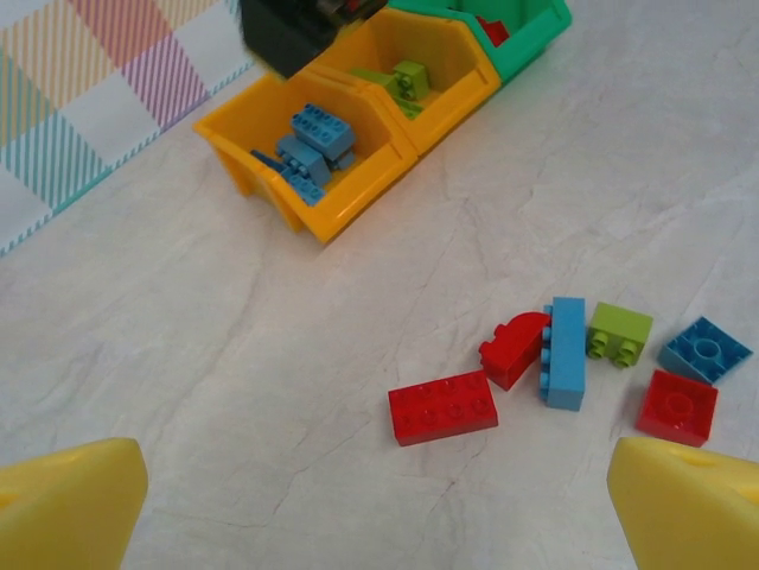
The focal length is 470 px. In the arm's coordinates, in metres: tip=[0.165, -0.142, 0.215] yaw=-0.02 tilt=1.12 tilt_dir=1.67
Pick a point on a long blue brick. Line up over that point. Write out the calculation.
Long blue brick: pixel (562, 359)
Where the gripper would land: below the image
Offset right in the image ≈ 0.073 m
Offset up in the image ≈ 0.103 m
Image right, in the arm's axes = (cos(yaw), sin(yaw)) = (cos(-0.02), sin(-0.02)) = (1.000, -0.020)
Image up, in the arm's axes = (-sin(yaw), cos(yaw)) = (0.020, 1.000)
Move = offset right * image right + offset up * image up = 0.073 * (1.000, -0.020) + 0.103 * (0.020, 1.000) = (0.075, 0.102) m
New position = tip + move = (0.165, -0.142) + (0.075, 0.102) = (0.240, -0.040) m
Length of the move = sqrt(0.075^2 + 0.102^2) = 0.127 m
Lined up already (within 0.02 m)? 0.127 >= 0.02, so no
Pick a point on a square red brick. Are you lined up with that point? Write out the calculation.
Square red brick: pixel (678, 404)
Where the gripper would land: below the image
Offset right in the image ≈ 0.128 m
Offset up in the image ≈ 0.073 m
Image right, in the arm's axes = (cos(yaw), sin(yaw)) = (cos(-0.02), sin(-0.02)) = (1.000, -0.020)
Image up, in the arm's axes = (-sin(yaw), cos(yaw)) = (0.020, 1.000)
Move = offset right * image right + offset up * image up = 0.128 * (1.000, -0.020) + 0.073 * (0.020, 1.000) = (0.129, 0.070) m
New position = tip + move = (0.165, -0.142) + (0.129, 0.070) = (0.294, -0.072) m
Length of the move = sqrt(0.129^2 + 0.070^2) = 0.147 m
Lined up (within 0.02 m)? 0.147 >= 0.02, so no
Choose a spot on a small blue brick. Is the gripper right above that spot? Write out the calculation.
Small blue brick: pixel (702, 353)
Where the gripper would land: below the image
Offset right in the image ≈ 0.154 m
Offset up in the image ≈ 0.105 m
Image right, in the arm's axes = (cos(yaw), sin(yaw)) = (cos(-0.02), sin(-0.02)) = (1.000, -0.020)
Image up, in the arm's axes = (-sin(yaw), cos(yaw)) = (0.020, 1.000)
Move = offset right * image right + offset up * image up = 0.154 * (1.000, -0.020) + 0.105 * (0.020, 1.000) = (0.156, 0.102) m
New position = tip + move = (0.165, -0.142) + (0.156, 0.102) = (0.321, -0.040) m
Length of the move = sqrt(0.156^2 + 0.102^2) = 0.186 m
Lined up (within 0.02 m)? 0.186 >= 0.02, so no
